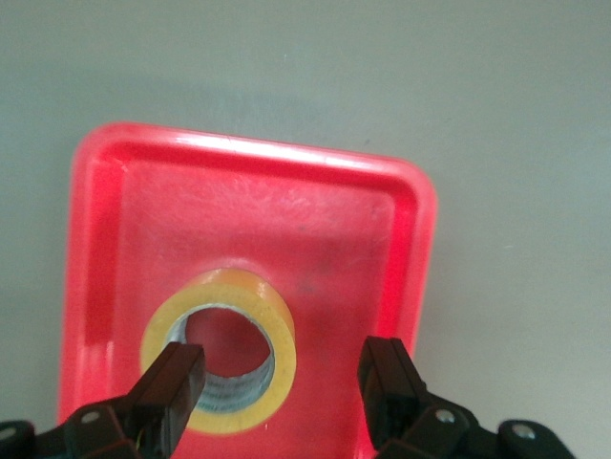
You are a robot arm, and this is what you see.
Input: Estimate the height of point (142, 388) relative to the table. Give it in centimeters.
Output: 18.4 cm.
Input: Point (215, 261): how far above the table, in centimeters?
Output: 0.0 cm.
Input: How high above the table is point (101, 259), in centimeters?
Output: 1.5 cm.
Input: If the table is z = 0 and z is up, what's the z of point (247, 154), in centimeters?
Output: 2.0 cm.
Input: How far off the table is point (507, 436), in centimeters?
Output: 21.3 cm.
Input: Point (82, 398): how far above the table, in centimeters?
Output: 2.3 cm.
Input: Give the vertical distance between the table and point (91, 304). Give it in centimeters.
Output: 2.1 cm.
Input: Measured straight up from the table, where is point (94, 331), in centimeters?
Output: 1.8 cm.
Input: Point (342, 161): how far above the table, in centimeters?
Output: 2.3 cm.
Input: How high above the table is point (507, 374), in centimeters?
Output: 0.0 cm.
